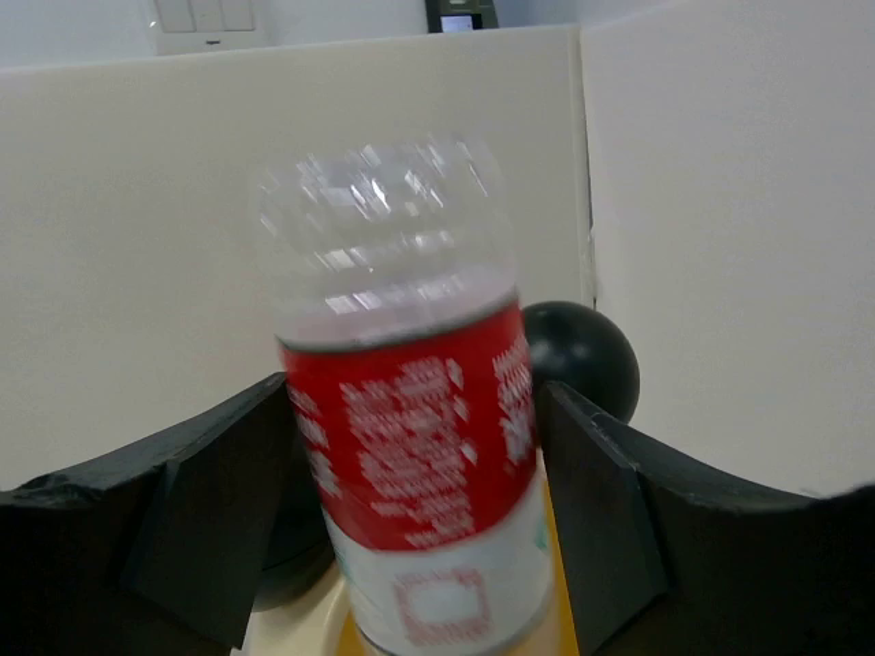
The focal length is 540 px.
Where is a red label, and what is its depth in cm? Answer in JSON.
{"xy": [417, 429], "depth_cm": 11.5}
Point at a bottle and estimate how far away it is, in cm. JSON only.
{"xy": [447, 443], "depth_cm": 11.8}
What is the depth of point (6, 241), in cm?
36.3
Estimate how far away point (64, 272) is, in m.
0.38
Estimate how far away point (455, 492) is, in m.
0.12
